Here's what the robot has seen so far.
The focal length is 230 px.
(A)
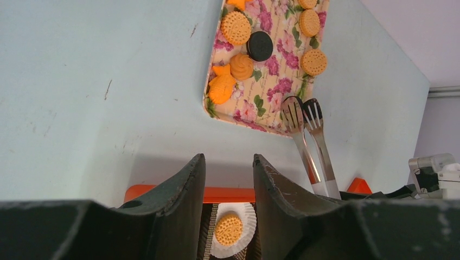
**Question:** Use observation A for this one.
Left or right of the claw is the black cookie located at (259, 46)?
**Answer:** right

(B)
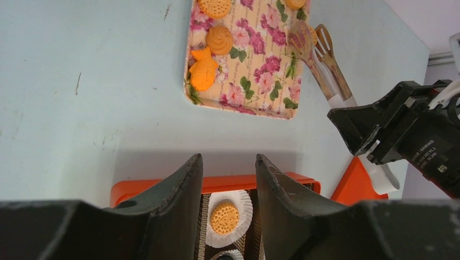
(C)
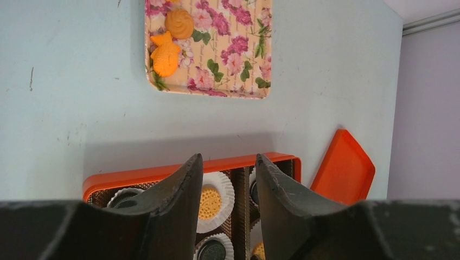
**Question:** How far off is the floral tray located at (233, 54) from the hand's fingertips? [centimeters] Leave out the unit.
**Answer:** 27.3

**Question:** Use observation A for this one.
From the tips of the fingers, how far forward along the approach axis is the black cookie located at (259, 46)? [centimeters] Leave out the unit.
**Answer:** 25.5

